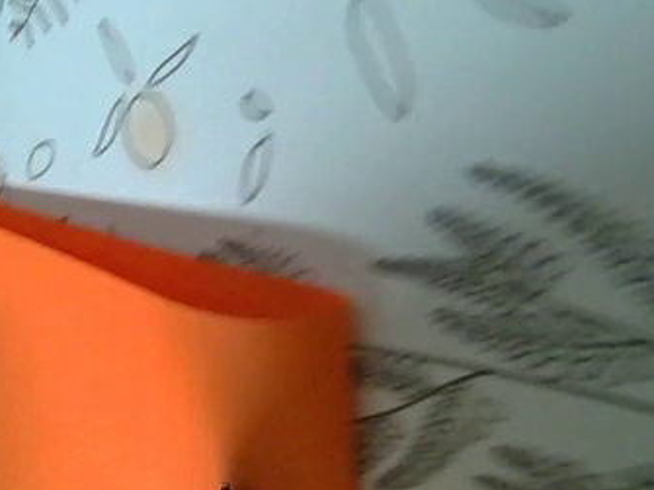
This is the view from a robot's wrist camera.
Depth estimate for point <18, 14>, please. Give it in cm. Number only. 10.8
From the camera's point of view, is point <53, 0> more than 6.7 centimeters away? Yes
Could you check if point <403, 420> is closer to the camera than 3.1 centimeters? No
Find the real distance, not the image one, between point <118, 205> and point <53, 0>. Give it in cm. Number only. 3.1
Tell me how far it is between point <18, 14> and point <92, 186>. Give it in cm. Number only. 3.0
